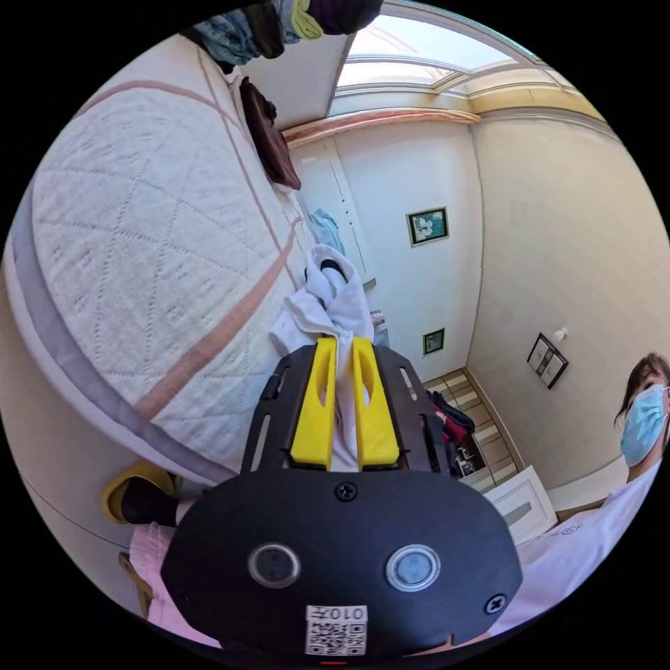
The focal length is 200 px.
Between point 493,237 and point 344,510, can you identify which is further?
point 493,237

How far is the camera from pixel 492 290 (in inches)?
104.12

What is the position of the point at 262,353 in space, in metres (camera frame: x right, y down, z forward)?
(-0.063, 0.010, 0.155)

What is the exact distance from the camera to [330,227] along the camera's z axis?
1.86 metres

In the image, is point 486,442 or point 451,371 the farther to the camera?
point 451,371

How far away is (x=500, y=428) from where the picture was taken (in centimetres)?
304.5

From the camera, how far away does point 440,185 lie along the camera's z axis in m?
1.86

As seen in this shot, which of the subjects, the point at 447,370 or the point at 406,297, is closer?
the point at 406,297

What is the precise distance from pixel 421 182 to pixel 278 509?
2942 millimetres

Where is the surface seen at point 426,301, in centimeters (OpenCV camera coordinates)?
(148.8, -67.4, 304.9)

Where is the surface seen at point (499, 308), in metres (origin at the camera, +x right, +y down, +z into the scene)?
(2.707, -0.558, 2.595)

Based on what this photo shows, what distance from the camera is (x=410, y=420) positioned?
72 mm

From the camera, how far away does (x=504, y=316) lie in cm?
253.0

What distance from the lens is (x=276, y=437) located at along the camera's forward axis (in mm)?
67

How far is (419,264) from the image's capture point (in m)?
2.62

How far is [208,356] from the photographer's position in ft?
0.36

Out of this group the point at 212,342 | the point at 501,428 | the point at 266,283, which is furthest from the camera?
the point at 501,428

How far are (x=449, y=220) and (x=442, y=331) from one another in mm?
2050

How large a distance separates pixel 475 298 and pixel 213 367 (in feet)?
13.40

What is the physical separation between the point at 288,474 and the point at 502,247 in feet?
11.18

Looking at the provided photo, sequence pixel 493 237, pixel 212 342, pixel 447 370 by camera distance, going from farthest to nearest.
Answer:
pixel 447 370 → pixel 493 237 → pixel 212 342

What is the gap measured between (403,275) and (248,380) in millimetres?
2965

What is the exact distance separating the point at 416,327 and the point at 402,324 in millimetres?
306
